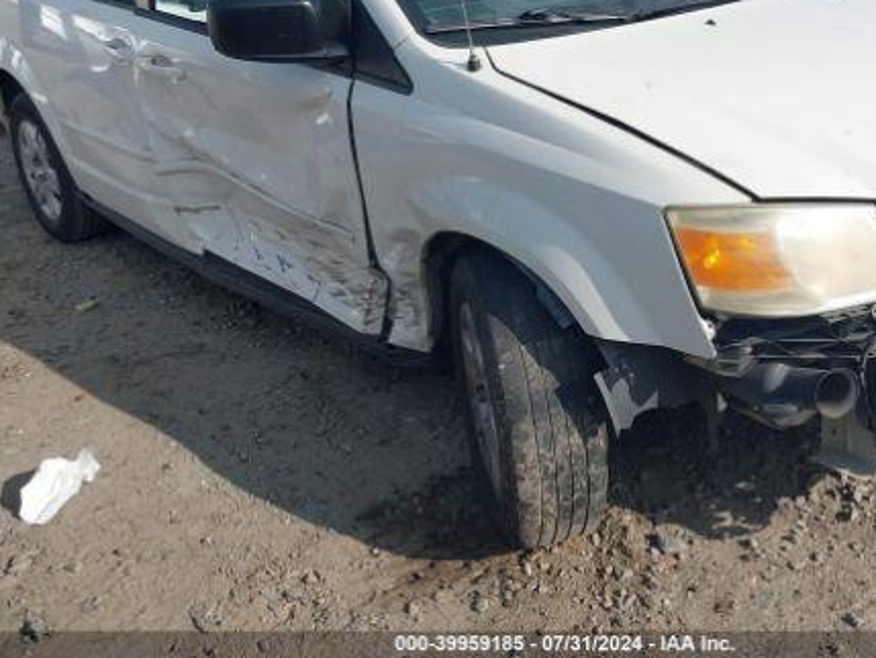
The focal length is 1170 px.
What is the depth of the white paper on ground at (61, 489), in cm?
340.4
